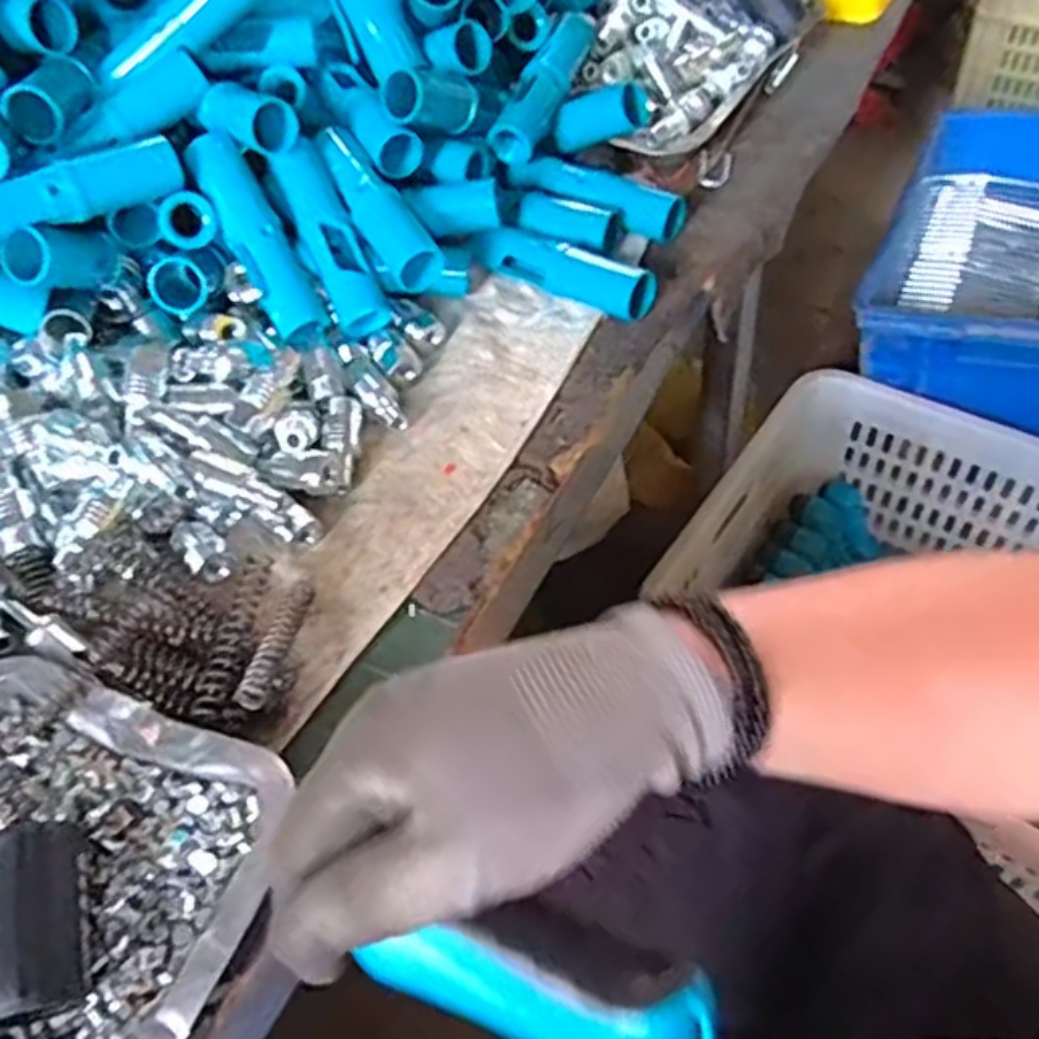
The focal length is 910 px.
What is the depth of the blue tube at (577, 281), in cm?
54.4
